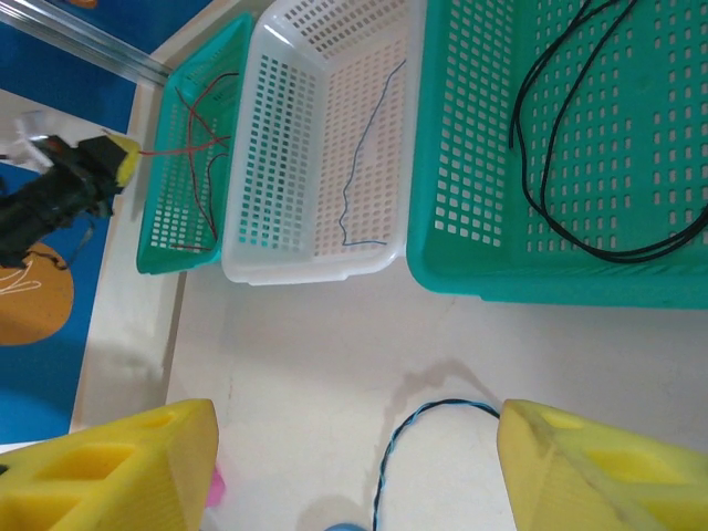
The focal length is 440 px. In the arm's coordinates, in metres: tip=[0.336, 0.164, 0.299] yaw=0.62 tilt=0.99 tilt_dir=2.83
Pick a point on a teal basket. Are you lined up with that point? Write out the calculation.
Teal basket: pixel (627, 185)
Spot straight below the gripper: (633, 396)
Error right in the picture ≈ 0.019 m
Error up in the picture ≈ 0.152 m
Picture right, in the arm's axes = (cos(yaw), sin(yaw)) = (cos(0.62), sin(0.62)) = (0.814, 0.581)
Picture up, in the arm's axes = (-sin(yaw), cos(yaw)) = (-0.581, 0.814)
Move = error right × picture right + error up × picture up = 0.019 × (0.814, 0.581) + 0.152 × (-0.581, 0.814) = (-0.073, 0.135) m
New position = tip + move = (0.336, 0.164) + (-0.073, 0.135) = (0.263, 0.299) m
Length of the move = √((-0.073)² + 0.135²) = 0.153 m
Lined up (within 0.02 m)? 0.153 ≥ 0.02, so no
